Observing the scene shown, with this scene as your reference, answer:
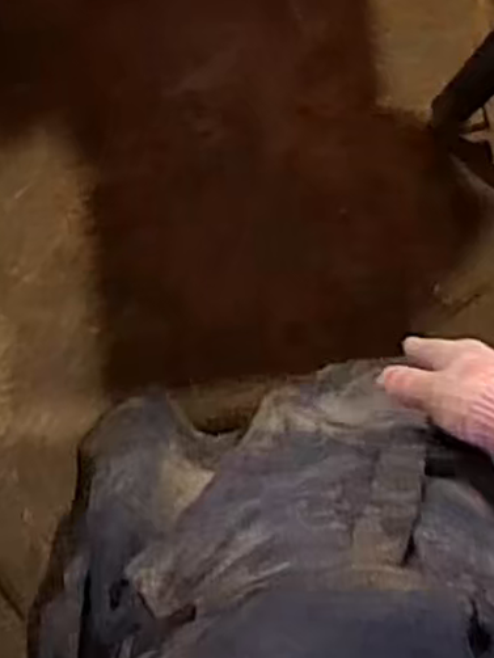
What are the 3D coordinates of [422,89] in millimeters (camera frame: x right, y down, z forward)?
(259, -353, 1367)

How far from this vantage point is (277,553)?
57.5 centimetres

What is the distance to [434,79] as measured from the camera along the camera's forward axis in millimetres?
1347

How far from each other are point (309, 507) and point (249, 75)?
1.020 meters

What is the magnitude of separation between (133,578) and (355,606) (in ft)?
0.726

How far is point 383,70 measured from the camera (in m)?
1.429

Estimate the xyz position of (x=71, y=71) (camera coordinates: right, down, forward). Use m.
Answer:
(-0.280, -0.411, 1.492)

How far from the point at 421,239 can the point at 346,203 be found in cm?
12.9

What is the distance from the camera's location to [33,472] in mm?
1475

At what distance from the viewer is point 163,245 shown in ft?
4.888

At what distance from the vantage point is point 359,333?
4.886ft

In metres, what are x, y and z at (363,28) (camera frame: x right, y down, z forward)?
(0.183, -0.473, 1.449)

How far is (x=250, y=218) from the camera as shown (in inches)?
58.74

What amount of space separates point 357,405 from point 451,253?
609 mm

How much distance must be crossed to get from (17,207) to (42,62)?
0.786 ft

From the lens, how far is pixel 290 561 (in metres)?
0.564

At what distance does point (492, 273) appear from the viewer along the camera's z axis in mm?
1517

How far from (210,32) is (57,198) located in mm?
362
